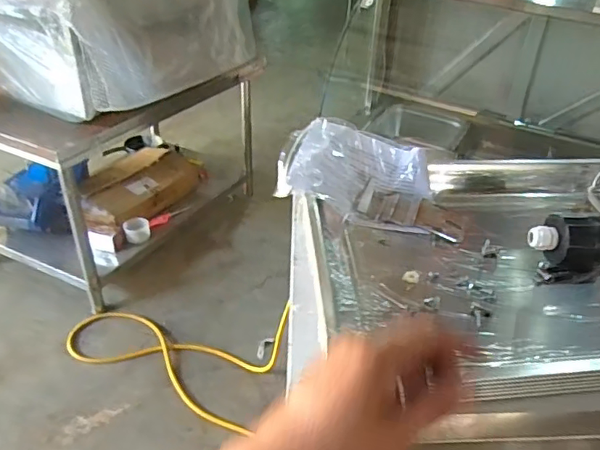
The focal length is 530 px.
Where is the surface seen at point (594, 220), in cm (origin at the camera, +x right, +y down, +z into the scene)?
(35.8, -0.6, 61.0)

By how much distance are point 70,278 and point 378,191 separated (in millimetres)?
1704

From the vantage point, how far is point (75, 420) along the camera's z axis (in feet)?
5.899

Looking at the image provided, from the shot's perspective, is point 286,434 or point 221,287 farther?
point 221,287

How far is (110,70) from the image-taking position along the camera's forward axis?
165.7cm

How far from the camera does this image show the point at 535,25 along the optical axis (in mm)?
1798

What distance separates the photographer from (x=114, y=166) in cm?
269.8

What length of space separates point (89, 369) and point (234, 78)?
1396 millimetres

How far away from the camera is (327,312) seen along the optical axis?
0.523m

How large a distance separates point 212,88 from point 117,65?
0.821 m

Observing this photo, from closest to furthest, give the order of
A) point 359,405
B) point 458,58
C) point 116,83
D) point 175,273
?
point 359,405 < point 116,83 < point 458,58 < point 175,273

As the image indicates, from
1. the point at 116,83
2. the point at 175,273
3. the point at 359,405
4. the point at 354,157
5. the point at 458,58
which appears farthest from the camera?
the point at 175,273

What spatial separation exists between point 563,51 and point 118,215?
6.336 feet

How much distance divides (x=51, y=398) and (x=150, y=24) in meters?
1.343

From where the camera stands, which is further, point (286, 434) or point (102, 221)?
point (102, 221)

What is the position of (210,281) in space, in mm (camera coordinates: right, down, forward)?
(-380, 245, 2353)

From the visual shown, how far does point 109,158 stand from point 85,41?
50.02 inches

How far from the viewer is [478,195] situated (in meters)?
0.790

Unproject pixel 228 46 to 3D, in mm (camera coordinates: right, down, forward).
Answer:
(-302, -774, 2345)

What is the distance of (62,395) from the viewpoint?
6.298 ft

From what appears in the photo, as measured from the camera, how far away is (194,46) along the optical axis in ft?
7.213

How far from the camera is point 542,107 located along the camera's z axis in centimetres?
193.7

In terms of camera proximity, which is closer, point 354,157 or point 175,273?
point 354,157
